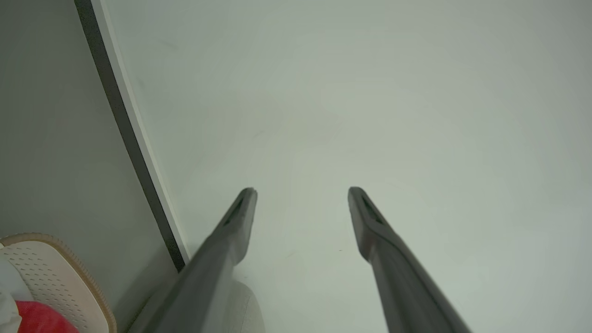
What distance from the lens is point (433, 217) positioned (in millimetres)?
655

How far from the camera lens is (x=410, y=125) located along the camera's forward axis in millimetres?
539

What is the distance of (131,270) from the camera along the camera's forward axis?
0.61m

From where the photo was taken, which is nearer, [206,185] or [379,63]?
[379,63]

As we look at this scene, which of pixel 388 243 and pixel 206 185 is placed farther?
pixel 206 185

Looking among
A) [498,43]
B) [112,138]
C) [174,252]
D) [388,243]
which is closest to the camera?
[388,243]

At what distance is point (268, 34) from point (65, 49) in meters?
0.42

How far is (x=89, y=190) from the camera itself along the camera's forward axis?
1.631 ft

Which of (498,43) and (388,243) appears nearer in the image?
(388,243)

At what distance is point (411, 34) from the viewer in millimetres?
453

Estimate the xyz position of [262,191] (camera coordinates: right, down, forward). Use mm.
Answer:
(-96, 44, 647)

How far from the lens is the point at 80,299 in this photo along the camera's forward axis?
1.173 ft

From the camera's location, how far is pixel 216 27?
0.47 metres

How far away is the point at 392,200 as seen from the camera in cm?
63.8

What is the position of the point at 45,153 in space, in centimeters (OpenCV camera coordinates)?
(-47.9, -4.4, 40.4)

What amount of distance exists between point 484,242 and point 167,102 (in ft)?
3.27

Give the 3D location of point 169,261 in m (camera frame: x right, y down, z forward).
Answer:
(-0.449, 0.301, 0.787)

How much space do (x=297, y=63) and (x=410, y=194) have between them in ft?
1.50

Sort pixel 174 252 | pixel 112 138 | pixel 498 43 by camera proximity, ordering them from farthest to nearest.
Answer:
pixel 174 252, pixel 112 138, pixel 498 43

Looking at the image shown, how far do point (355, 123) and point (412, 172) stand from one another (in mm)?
209

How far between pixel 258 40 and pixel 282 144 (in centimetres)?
23.8

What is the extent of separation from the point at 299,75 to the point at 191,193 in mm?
454

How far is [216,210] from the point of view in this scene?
69.2cm
